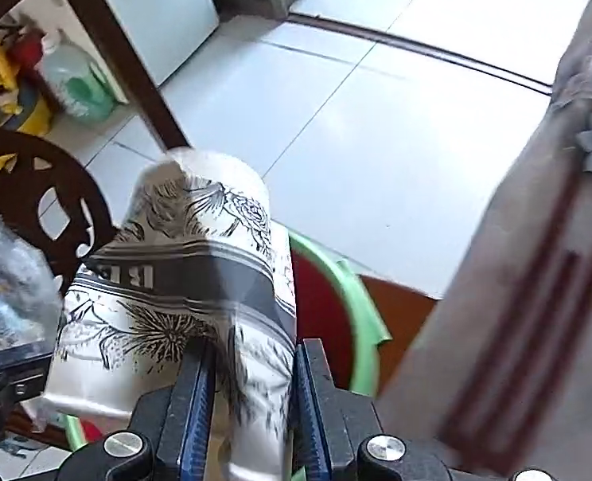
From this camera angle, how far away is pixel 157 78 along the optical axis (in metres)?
1.57

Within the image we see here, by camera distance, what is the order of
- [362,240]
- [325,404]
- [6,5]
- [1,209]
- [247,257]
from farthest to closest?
[362,240] → [1,209] → [6,5] → [247,257] → [325,404]

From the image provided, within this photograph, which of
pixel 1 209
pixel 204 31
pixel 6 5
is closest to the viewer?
pixel 6 5

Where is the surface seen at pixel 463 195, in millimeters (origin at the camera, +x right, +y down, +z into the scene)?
(406, -106, 1137)

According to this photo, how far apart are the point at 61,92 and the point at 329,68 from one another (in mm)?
905

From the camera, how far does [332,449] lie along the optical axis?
81 millimetres

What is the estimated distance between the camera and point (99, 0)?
0.38 m

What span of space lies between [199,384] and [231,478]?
27 mm

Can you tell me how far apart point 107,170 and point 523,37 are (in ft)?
4.64

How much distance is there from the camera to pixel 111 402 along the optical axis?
10.6cm

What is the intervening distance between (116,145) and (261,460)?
1.54m

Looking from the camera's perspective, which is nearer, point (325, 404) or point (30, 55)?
point (325, 404)

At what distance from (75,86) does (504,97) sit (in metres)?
1.35

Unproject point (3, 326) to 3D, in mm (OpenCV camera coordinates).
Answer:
(-131, 40, 191)

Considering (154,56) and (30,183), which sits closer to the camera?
(30,183)

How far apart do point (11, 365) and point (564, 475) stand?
0.26 m

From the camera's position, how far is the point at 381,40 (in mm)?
1490

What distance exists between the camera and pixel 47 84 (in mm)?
1480

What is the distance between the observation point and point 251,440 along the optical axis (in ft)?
0.34

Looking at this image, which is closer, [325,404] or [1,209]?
[325,404]

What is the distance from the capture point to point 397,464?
0.07 meters

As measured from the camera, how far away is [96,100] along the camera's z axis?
5.018 feet

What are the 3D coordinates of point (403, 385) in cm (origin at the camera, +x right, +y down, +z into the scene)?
(5.6, 7.4, 24.1)
